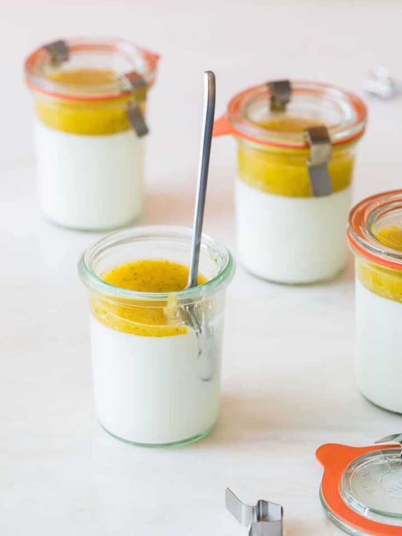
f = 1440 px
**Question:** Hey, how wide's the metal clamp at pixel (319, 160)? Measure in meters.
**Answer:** It's about 0.012 m across.

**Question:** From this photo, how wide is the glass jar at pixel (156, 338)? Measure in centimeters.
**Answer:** Approximately 5.6 cm.

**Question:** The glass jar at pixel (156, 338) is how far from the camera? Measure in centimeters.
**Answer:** 61.1 cm from the camera.

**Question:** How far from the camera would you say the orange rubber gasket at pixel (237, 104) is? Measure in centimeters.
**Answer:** 76.2 cm or so.

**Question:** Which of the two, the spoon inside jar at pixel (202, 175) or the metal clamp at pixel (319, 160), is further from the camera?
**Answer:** The metal clamp is the farther one.

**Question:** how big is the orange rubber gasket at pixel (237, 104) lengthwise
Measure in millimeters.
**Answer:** It's about 79 mm long.

